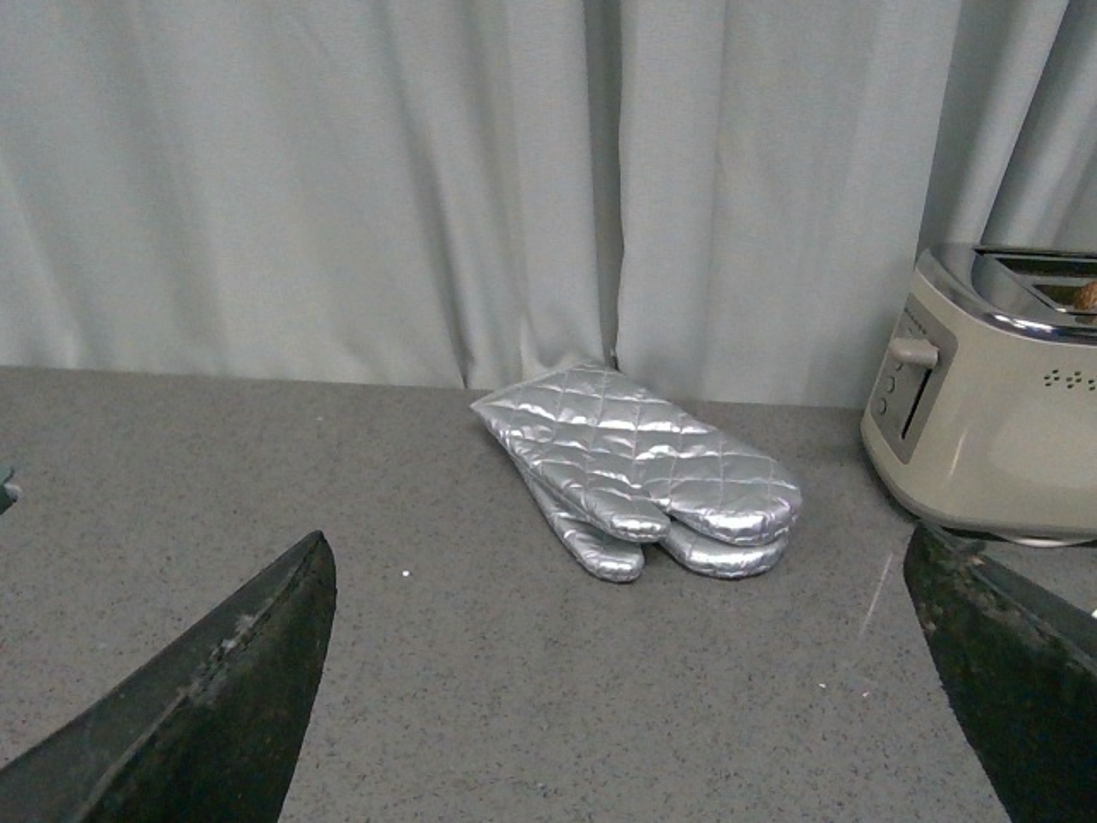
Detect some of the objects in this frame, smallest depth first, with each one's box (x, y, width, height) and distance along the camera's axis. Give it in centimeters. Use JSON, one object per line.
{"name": "beige toaster", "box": [860, 245, 237, 300], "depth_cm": 47.4}
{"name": "silver oven mitt", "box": [516, 463, 272, 120], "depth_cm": 48.3}
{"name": "silver oven mitt", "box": [473, 363, 327, 184], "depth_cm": 55.7}
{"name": "gray curtain", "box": [0, 0, 1097, 406], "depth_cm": 59.5}

